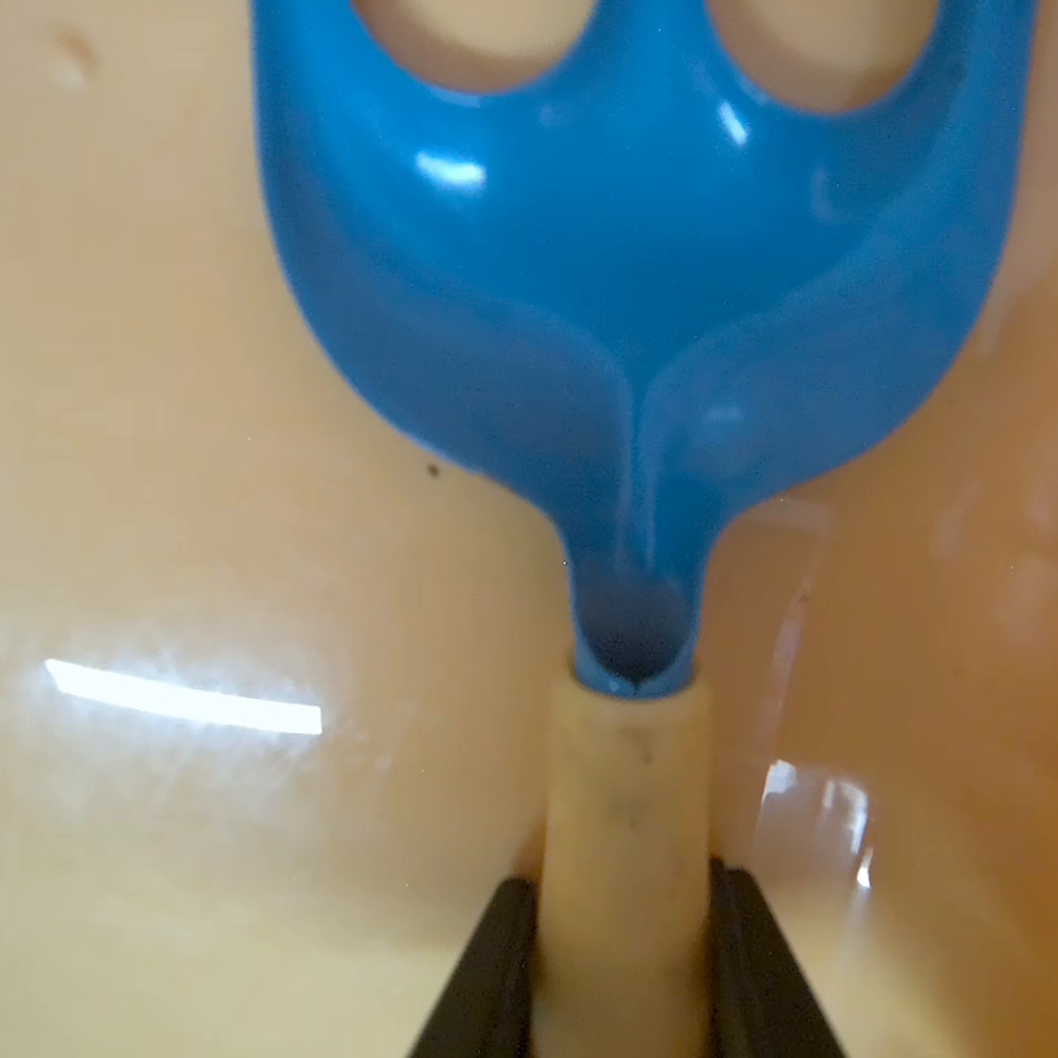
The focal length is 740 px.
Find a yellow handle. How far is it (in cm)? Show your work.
Location: (619, 1046)
Endpoints: (538, 915), (706, 916)
Apparent size = sqrt((706 - 538)**2 + (916 - 915)**2) = 168 px
Physical size ~ 1.8 cm
Distance = focal length * physical size / apparent size = 740 * 1.8 / 168 = 7.9 cm
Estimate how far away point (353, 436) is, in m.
0.078
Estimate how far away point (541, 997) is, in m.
0.079
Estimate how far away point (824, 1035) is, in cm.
6.7
